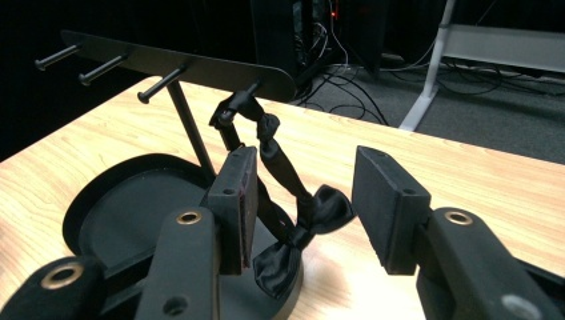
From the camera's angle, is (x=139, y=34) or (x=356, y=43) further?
(x=356, y=43)

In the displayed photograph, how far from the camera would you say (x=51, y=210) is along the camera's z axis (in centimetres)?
38.1

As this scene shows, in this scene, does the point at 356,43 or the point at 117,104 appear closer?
the point at 117,104

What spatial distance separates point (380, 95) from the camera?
1.670 metres

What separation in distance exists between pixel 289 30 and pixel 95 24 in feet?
2.900

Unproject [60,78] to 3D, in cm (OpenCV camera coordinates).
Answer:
(-72.1, -26.6, 93.6)

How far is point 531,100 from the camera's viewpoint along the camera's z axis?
58.02 inches

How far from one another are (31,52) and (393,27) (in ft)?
5.964

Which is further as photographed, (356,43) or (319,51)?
(319,51)

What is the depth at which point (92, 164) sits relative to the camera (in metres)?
0.445

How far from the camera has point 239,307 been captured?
0.846 ft

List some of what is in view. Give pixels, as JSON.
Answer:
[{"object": "bow tie", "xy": [313, 206]}]

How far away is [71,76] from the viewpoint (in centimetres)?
96.6

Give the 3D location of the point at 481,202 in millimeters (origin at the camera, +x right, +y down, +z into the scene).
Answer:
(214, 45, 308)

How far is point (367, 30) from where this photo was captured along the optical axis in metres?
1.517

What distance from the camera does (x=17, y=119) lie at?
85.5 cm

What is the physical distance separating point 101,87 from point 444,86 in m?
1.721

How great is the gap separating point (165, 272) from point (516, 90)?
2.020 metres
